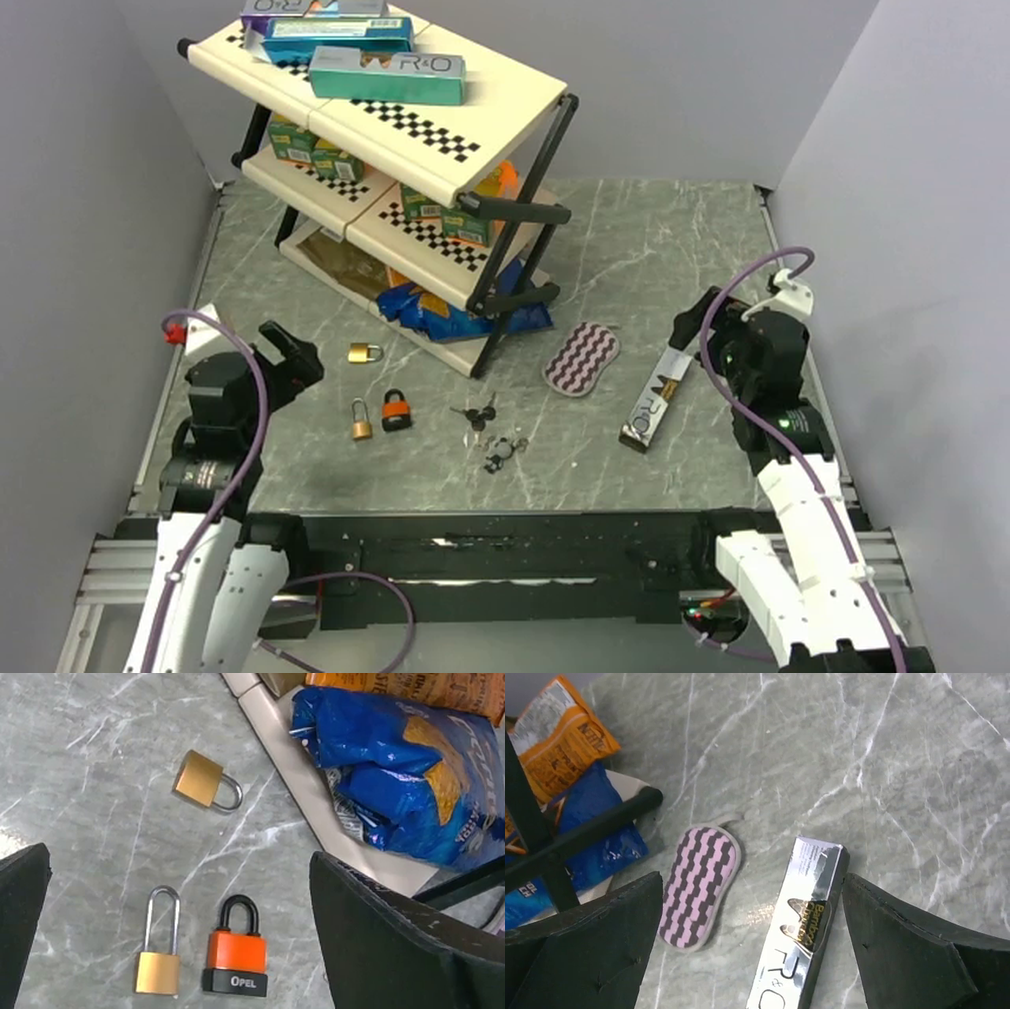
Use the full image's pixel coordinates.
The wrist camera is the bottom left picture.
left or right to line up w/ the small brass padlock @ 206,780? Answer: Right, that's it.
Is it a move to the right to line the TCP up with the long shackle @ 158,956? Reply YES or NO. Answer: NO.
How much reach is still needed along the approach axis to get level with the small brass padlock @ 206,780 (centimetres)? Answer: Estimated 16.2 centimetres.
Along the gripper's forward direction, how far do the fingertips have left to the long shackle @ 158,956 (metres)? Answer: About 0.039 metres, forward only.
